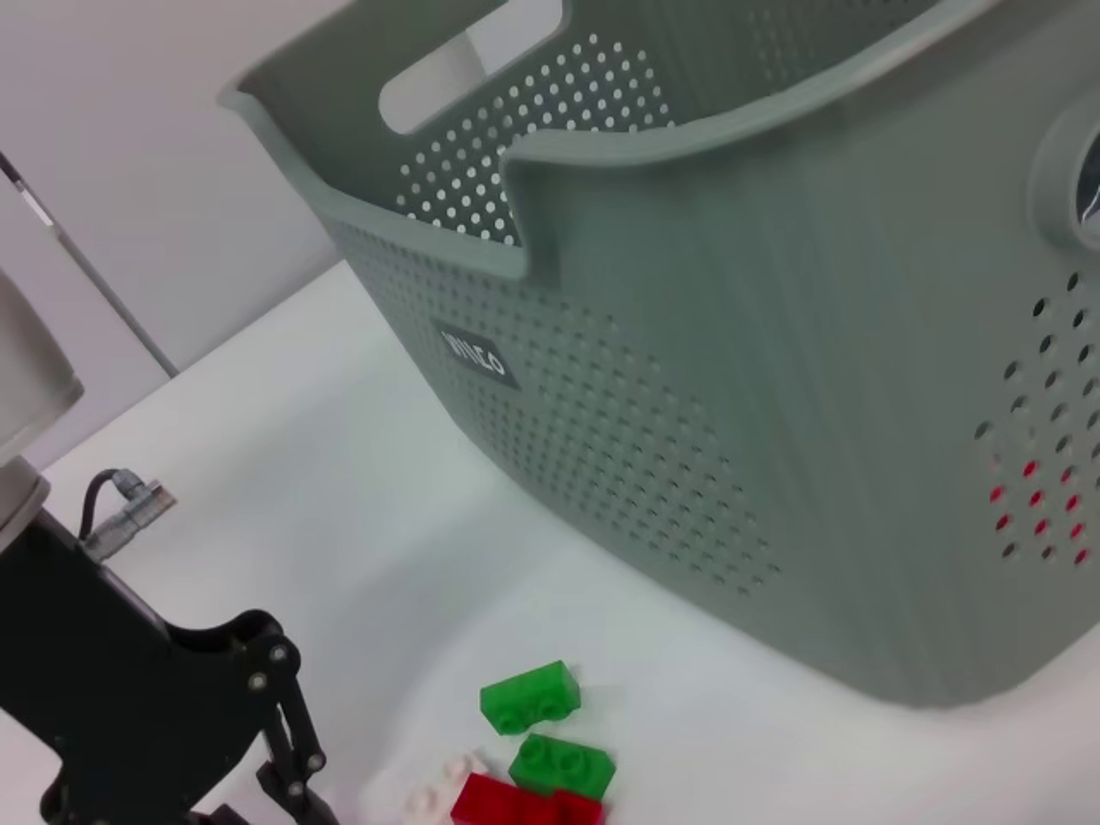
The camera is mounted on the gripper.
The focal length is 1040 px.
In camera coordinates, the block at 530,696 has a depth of 359 mm.
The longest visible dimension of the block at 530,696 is 34 mm.
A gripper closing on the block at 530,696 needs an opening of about 17 mm.
